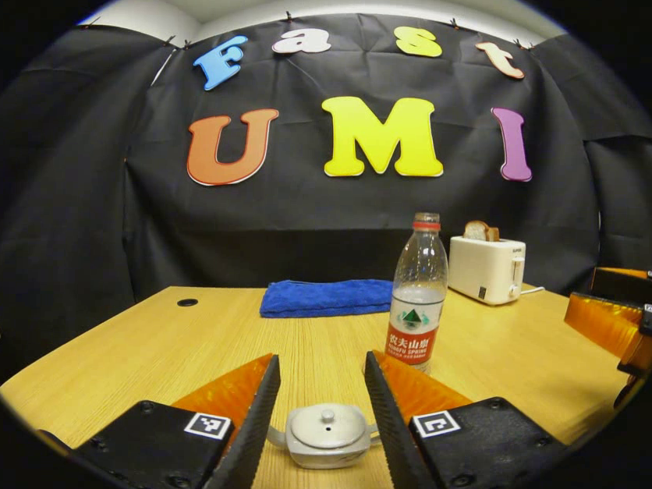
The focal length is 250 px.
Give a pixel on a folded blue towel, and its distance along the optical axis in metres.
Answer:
(327, 297), 0.519 metres

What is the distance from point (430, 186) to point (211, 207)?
633 mm

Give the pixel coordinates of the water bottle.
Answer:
(415,297)

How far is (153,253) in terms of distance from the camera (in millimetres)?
672

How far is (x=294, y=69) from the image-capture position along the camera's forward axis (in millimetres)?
673

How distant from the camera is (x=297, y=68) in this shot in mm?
671

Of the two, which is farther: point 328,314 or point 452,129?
point 452,129

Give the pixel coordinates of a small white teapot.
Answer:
(327, 437)

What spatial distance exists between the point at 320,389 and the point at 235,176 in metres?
0.649

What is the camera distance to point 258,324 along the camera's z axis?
43.8cm

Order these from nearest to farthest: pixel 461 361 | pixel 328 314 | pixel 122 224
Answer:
pixel 461 361 → pixel 328 314 → pixel 122 224

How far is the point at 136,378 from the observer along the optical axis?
0.208 m

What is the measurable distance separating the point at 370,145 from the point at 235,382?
0.706 meters

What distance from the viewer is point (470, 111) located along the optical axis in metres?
0.623

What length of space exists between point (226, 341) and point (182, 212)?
1.647 feet

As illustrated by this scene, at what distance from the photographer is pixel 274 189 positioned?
667 millimetres

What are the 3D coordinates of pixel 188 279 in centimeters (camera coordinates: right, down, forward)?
(-43.5, 12.2, 69.6)

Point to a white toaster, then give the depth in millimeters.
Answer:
(487, 268), 469 millimeters

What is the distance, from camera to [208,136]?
67.5 centimetres

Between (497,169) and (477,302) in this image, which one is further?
(497,169)

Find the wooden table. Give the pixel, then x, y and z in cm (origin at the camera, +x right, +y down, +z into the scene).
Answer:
(187,352), at (-21.4, 18.6, 30.8)

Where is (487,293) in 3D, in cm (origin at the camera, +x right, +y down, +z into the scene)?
(35.9, 12.0, 46.0)
